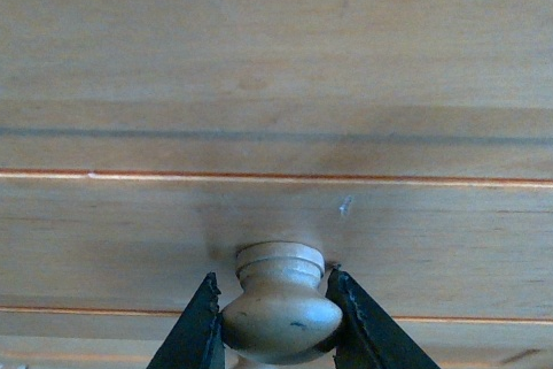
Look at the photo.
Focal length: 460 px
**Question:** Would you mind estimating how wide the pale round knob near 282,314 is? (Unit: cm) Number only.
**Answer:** 1.8

